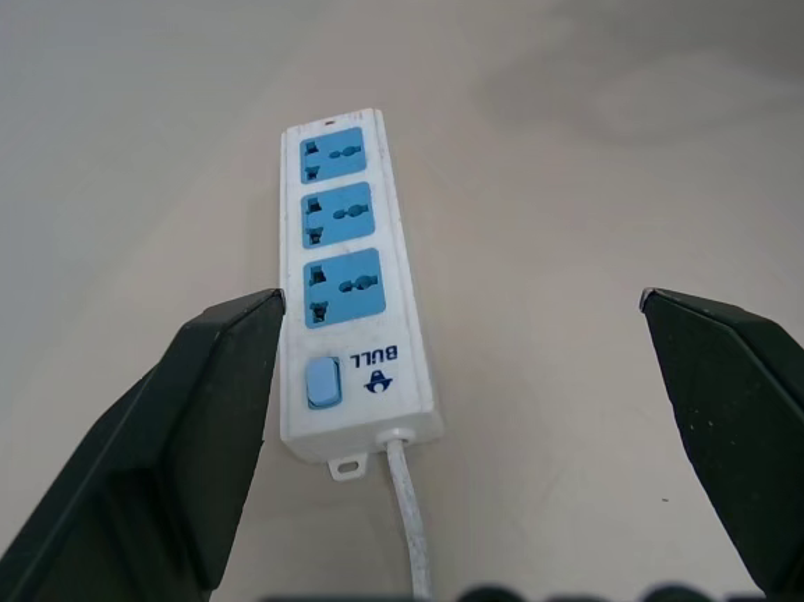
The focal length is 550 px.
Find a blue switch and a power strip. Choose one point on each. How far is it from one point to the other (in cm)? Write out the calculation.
Blue switch: at (321, 375), depth ~ 19.7 cm
Power strip: at (356, 382), depth ~ 19.6 cm
Offset in the image plane ~ 1.3 cm
Depth offset = 19.7 - 19.6 = 0.1 cm
Total distance = sqrt(offset in the image plane**2 + depth offset**2) = sqrt(1.3**2 + 0.1**2) = 1.3 cm
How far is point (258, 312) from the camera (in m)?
0.088
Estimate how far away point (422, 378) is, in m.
0.193
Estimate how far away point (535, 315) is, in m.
0.245
